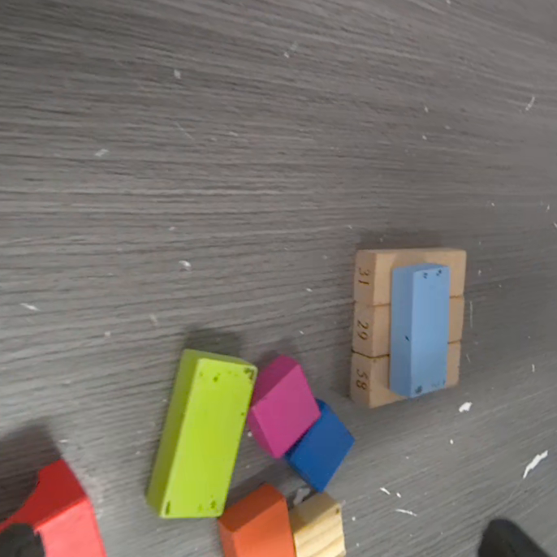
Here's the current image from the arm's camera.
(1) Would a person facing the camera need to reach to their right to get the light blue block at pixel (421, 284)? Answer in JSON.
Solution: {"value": "no"}
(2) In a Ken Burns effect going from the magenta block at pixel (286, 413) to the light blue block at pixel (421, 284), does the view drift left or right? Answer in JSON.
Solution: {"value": "right"}
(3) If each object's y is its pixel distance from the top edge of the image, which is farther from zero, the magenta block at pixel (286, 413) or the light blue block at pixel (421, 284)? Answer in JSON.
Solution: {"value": "the magenta block"}
